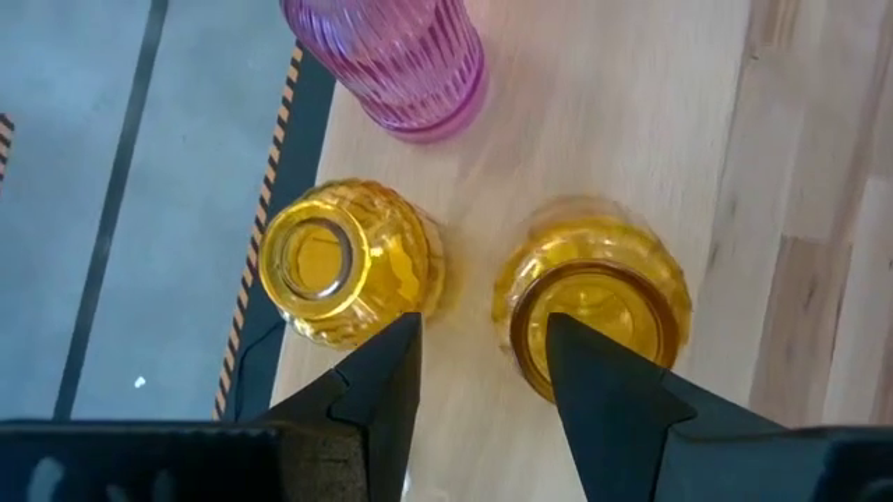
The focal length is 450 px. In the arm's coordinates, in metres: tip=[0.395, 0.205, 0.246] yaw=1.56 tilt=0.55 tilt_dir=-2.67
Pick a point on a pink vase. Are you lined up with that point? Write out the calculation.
Pink vase: at (398, 48)
Where the gripper would land: (534, 324)
Offset right in the picture ≈ -0.037 m
Offset up in the picture ≈ 0.098 m
Picture right, in the arm's axes = (cos(yaw), sin(yaw)) = (cos(1.56), sin(1.56)) = (0.011, 1.000)
Picture up, in the arm's axes = (-sin(yaw), cos(yaw)) = (-1.000, 0.011)
Move = offset right * picture right + offset up * picture up = -0.037 * (0.011, 1.000) + 0.098 * (-1.000, 0.011) = (-0.098, -0.036) m
Target = tip + move = (0.395, 0.205) + (-0.098, -0.036) = (0.297, 0.169) m
Length of the move = sqrt((-0.098)^2 + (-0.036)^2) = 0.104 m
Lined up (within 0.02 m)? 0.104 >= 0.02, so no
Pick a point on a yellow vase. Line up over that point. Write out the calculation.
Yellow vase: at (352, 248)
Where the gripper would land: (534, 324)
Offset right in the picture ≈ -0.043 m
Offset up in the picture ≈ 0.025 m
Picture right, in the arm's axes = (cos(yaw), sin(yaw)) = (cos(1.56), sin(1.56)) = (0.011, 1.000)
Picture up, in the arm's axes = (-sin(yaw), cos(yaw)) = (-1.000, 0.011)
Move = offset right * picture right + offset up * picture up = -0.043 * (0.011, 1.000) + 0.025 * (-1.000, 0.011) = (-0.025, -0.043) m
Target = tip + move = (0.395, 0.205) + (-0.025, -0.043) = (0.370, 0.162) m
Length of the move = sqrt((-0.025)^2 + (-0.043)^2) = 0.050 m
Lined up before the move (within 0.02 m)? 0.050 >= 0.02, so no
